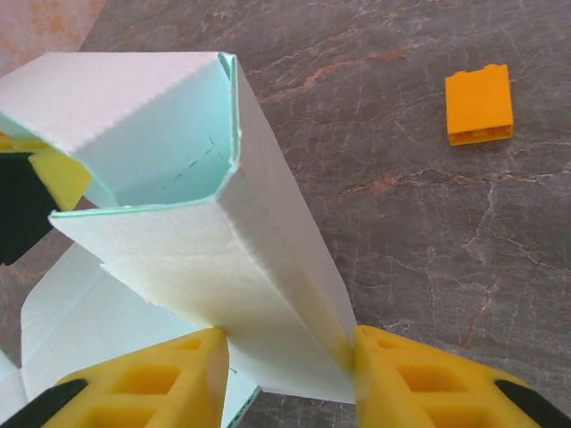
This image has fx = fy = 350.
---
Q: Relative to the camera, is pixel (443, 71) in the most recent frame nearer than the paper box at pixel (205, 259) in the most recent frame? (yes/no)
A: No
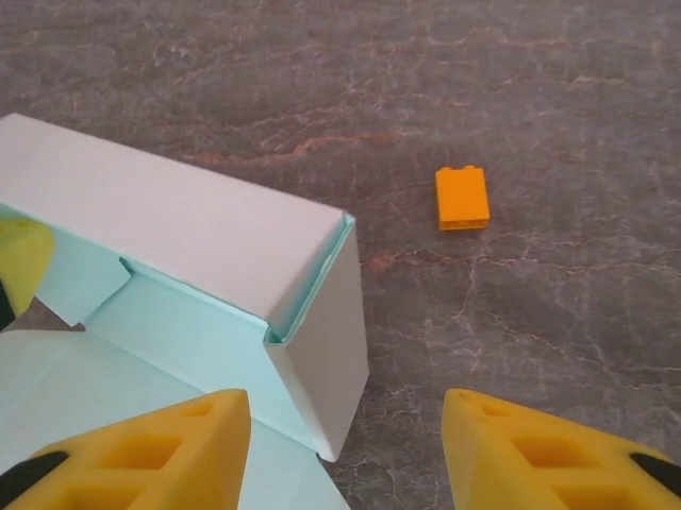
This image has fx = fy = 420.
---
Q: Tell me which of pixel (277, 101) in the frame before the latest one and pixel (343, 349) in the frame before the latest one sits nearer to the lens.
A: Pixel (343, 349) in the frame before the latest one
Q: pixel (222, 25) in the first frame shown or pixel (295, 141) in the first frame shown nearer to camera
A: Pixel (295, 141) in the first frame shown
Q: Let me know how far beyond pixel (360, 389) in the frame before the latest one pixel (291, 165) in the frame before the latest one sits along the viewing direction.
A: 178 mm
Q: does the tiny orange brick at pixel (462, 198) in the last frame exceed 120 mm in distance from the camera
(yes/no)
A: Yes
